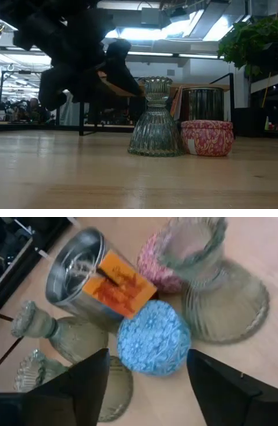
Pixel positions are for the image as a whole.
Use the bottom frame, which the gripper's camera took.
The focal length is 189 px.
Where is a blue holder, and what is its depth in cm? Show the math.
Location: (153, 336)
Edge pixels: (124, 364), (182, 321)
Span in pixels = √((182 − 124)² + (364 − 321)²) = 72 px
Actual span ≈ 6.0 cm
Distance = focal length × actual span ÷ span in pixels = 189 × 6.0 ÷ 72 = 15.8 cm
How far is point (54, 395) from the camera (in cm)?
5.6
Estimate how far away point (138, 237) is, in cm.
27.4
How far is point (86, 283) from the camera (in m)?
0.142
